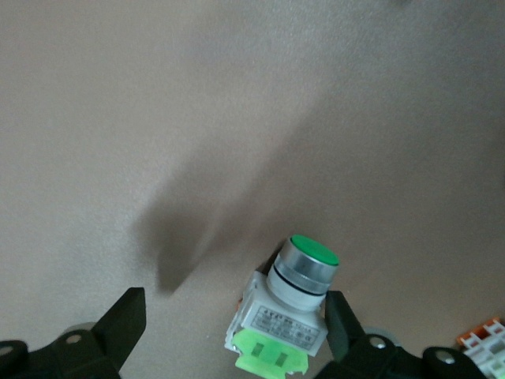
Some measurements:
Prompt: The green button @ (287, 304) on the left side of the tool?
[A] Yes
[B] No
Response: [B]

